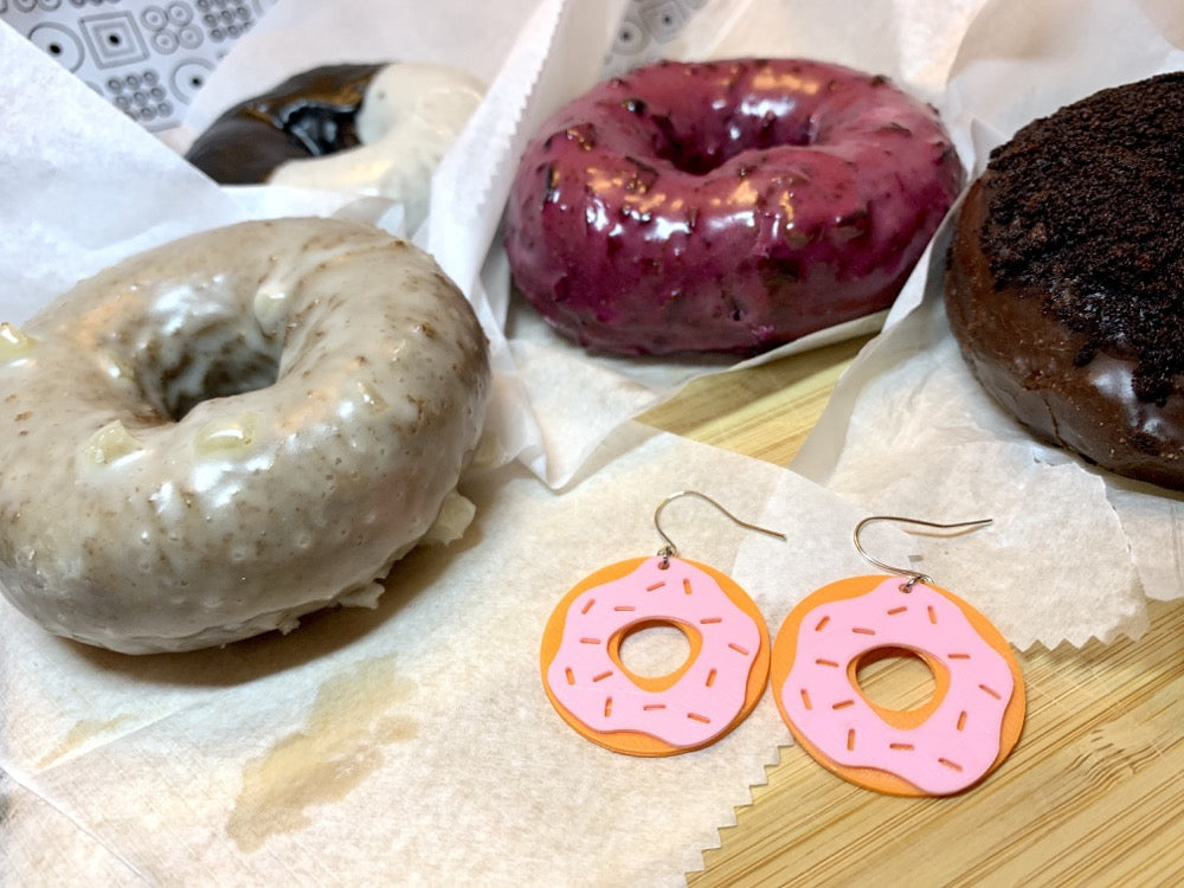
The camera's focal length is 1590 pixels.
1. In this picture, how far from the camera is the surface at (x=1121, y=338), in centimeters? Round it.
26 centimeters
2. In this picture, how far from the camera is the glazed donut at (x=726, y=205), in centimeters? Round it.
29 centimeters
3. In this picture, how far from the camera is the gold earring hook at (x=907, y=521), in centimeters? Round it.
26 centimeters
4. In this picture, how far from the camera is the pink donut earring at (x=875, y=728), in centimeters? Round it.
24 centimeters
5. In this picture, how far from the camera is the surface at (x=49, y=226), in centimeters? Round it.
30 centimeters
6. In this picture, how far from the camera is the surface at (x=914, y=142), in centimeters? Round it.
30 centimeters
